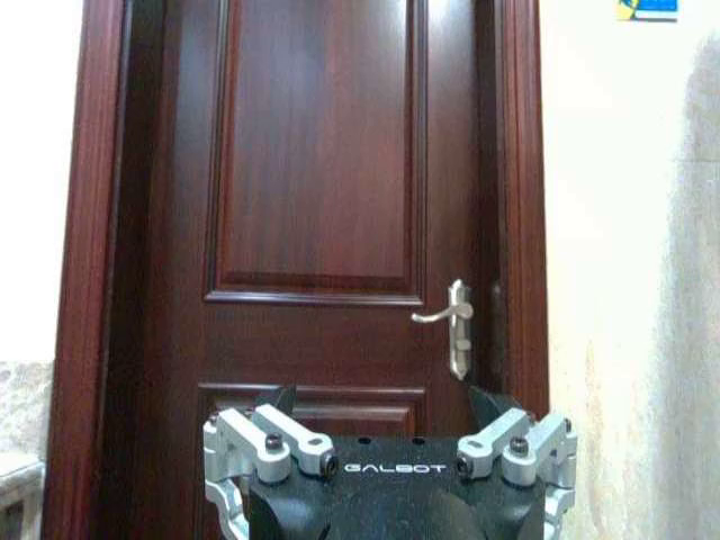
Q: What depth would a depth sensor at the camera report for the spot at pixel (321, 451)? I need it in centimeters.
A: 12.8
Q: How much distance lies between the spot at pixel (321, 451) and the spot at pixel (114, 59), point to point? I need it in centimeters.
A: 76.6
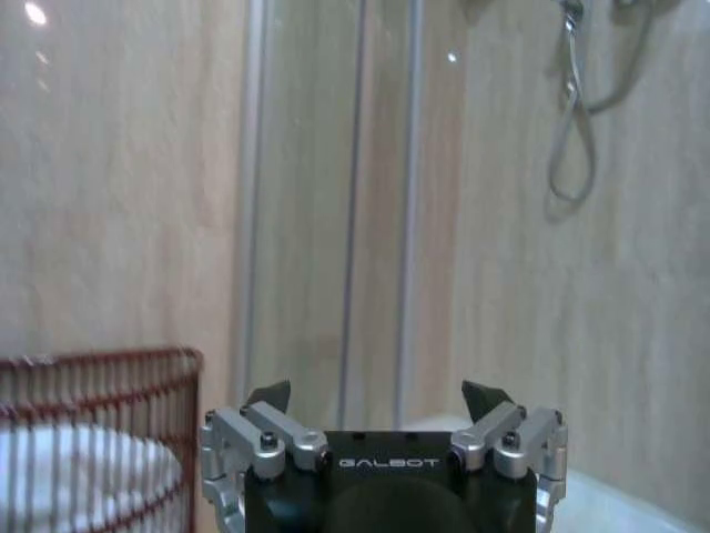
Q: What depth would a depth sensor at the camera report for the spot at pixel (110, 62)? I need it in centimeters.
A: 66.6
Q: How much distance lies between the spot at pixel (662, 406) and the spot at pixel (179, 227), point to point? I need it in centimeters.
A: 119.8
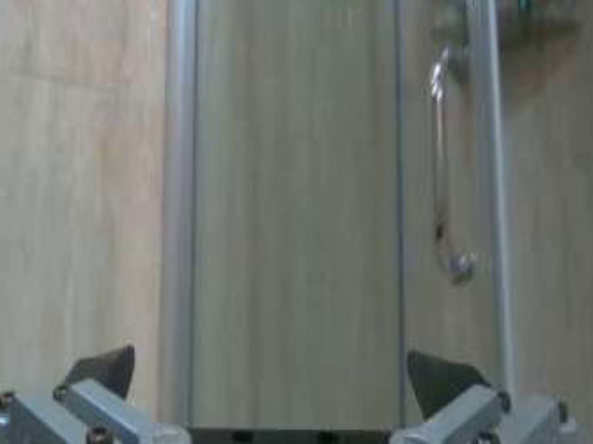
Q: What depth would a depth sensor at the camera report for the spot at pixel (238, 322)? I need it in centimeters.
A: 73.0
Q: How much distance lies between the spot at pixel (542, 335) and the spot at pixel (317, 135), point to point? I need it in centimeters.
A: 84.4
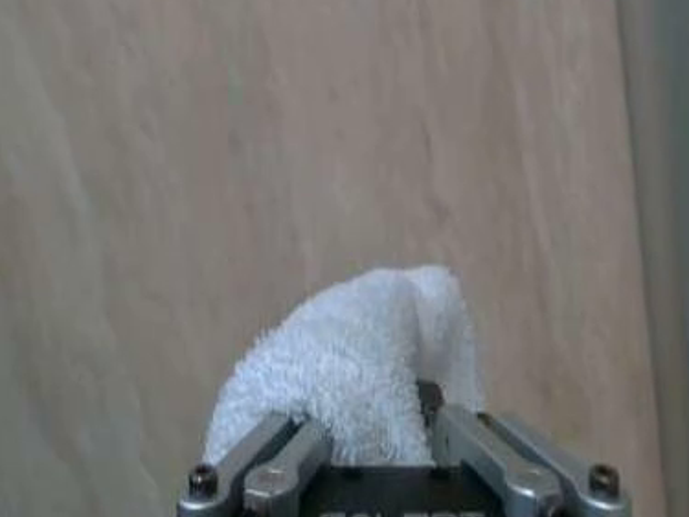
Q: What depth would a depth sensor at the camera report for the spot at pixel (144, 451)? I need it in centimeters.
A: 39.6
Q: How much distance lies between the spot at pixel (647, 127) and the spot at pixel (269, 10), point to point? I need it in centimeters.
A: 24.9
